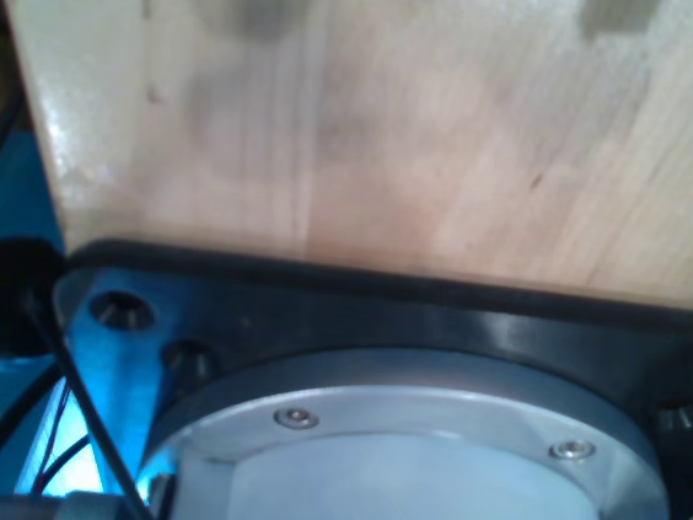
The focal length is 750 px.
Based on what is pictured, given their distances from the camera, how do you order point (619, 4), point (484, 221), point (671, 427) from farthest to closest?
point (671, 427) > point (484, 221) > point (619, 4)

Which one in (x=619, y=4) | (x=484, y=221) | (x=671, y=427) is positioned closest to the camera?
(x=619, y=4)

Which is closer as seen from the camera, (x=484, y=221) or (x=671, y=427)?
(x=484, y=221)

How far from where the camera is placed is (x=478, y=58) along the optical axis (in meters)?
0.104

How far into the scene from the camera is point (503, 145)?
0.375 feet

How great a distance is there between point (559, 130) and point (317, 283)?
4.9cm

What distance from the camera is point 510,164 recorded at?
11.7 cm

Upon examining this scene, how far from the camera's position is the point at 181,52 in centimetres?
10.6

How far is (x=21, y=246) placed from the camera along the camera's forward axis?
14.8 cm

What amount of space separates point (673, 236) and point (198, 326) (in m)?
0.086

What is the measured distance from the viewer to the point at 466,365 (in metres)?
0.135

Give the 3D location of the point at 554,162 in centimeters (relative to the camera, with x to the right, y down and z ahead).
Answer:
(3.2, -1.5, 11.6)

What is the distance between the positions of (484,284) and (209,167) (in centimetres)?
5.4

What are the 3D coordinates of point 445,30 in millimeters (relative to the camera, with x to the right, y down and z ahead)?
(13, -31, 101)

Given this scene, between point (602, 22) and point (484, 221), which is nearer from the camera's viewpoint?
point (602, 22)

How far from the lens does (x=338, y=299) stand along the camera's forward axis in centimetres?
13.3

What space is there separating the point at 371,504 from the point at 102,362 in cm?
6.2

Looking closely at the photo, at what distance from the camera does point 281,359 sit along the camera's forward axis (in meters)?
0.139

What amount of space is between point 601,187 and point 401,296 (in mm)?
39

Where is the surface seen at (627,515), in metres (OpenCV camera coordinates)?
(0.061, 0.056, 0.166)

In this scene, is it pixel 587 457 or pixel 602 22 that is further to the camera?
pixel 587 457

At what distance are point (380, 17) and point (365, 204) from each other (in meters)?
0.034

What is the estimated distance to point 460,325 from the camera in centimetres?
13.7
